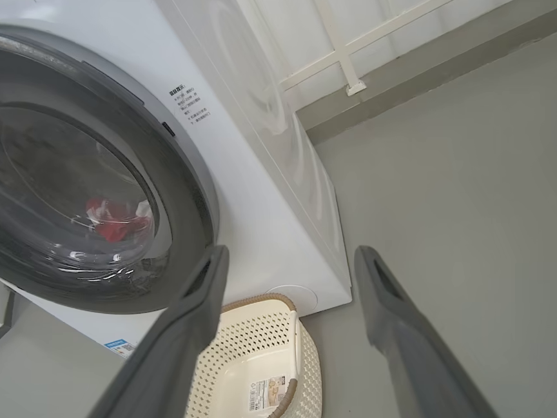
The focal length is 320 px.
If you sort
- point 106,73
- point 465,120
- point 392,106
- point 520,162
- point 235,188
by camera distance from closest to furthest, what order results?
point 106,73, point 235,188, point 520,162, point 465,120, point 392,106

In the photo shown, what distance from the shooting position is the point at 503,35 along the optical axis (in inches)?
37.26

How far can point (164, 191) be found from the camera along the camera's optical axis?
0.40 m

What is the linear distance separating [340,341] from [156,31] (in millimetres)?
553

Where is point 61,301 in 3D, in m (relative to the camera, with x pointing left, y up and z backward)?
(0.395, -0.168, -0.571)

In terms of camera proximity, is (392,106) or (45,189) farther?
(392,106)

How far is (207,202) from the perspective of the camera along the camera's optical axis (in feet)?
1.35

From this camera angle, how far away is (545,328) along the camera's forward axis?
43.3cm

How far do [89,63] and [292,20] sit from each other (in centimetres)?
91.9

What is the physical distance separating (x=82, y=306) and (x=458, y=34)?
1.38 m

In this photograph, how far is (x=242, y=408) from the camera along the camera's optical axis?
1.948ft

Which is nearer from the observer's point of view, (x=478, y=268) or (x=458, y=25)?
(x=478, y=268)

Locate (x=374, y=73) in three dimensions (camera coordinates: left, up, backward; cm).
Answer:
(-37.0, 52.1, -120.7)

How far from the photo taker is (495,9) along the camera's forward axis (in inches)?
43.16

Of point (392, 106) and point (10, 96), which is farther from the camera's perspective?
point (392, 106)

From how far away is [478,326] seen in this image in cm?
48.1

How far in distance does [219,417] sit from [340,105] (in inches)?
39.51

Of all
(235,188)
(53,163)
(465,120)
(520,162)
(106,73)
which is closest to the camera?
(106,73)

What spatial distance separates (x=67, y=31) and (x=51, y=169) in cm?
29.5

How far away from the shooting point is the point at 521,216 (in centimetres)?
56.9

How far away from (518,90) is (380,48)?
0.53 m

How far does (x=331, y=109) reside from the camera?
115.0cm

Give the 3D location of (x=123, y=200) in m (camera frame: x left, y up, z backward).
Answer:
(0.289, 0.015, -0.588)
